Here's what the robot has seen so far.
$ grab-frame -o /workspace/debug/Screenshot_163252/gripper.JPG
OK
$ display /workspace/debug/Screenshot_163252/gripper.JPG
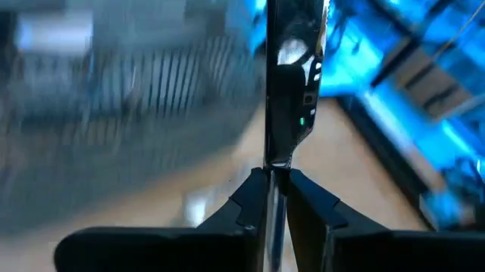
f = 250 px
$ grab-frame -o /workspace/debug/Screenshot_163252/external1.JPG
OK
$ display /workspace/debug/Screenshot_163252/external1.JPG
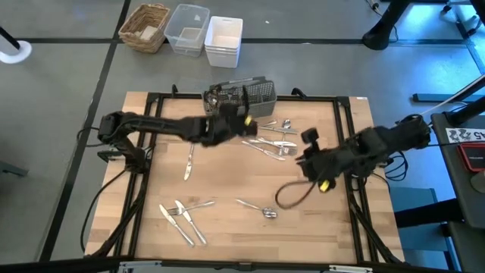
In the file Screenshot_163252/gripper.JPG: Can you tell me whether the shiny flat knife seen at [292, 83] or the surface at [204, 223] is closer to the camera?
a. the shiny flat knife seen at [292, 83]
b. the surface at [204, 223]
b. the surface at [204, 223]
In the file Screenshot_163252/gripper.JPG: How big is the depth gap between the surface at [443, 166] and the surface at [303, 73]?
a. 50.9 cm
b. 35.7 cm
a. 50.9 cm
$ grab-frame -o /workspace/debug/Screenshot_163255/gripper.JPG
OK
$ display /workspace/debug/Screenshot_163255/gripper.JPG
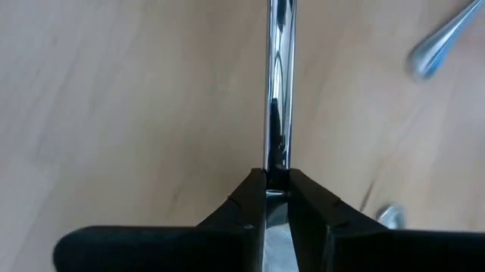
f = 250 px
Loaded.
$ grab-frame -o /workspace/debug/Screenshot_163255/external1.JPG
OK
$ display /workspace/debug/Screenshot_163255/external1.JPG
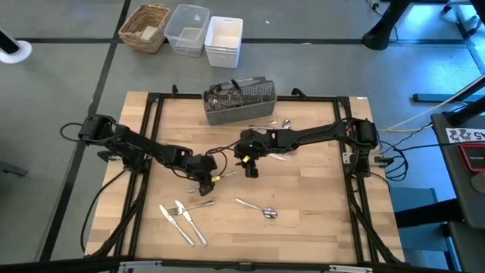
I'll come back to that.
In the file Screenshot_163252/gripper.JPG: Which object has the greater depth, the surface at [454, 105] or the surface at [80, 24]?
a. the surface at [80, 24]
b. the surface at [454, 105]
b. the surface at [454, 105]
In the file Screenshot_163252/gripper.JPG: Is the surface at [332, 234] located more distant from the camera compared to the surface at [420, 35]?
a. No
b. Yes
a. No
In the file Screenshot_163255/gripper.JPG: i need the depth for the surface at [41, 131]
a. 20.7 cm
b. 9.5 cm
b. 9.5 cm
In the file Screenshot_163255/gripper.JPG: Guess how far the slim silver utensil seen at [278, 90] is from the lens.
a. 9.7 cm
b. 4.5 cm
a. 9.7 cm
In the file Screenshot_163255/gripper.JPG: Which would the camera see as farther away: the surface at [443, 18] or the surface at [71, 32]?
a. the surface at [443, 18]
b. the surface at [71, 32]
a. the surface at [443, 18]
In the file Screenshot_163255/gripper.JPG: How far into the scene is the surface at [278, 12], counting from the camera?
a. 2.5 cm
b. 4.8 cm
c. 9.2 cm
c. 9.2 cm
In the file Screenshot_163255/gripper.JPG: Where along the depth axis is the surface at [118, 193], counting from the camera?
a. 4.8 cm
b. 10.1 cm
b. 10.1 cm
